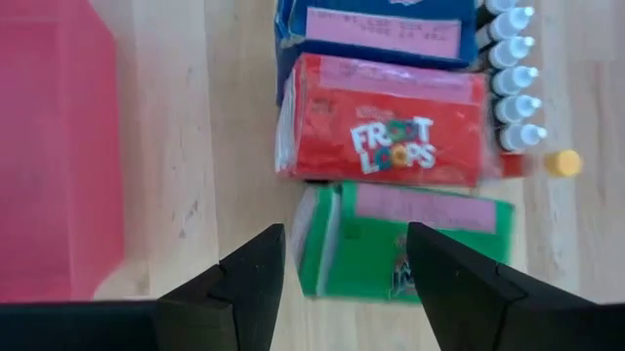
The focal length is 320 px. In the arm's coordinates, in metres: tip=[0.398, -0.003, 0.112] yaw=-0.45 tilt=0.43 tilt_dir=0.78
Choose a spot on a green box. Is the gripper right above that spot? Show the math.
Green box: at (405, 254)
Spot straight below the gripper: (344, 233)
Gap right in the picture ~ 0.021 m
Gap up in the picture ~ -0.007 m
Picture right, in the arm's axes = (cos(yaw), sin(yaw)) = (cos(-0.45), sin(-0.45)) = (0.900, -0.435)
Picture up, in the arm's axes = (-sin(yaw), cos(yaw)) = (0.435, 0.900)
Move = gap right * picture right + gap up * picture up = 0.021 * (0.900, -0.435) + (-0.007) * (0.435, 0.900) = (0.016, -0.015) m
Target = tip + move = (0.398, -0.003) + (0.016, -0.015) = (0.414, -0.018) m
Distance to move = sqrt(0.016**2 + (-0.015)**2) = 0.022 m
Lined up (within 0.02 m)? 0.022 >= 0.02, so no
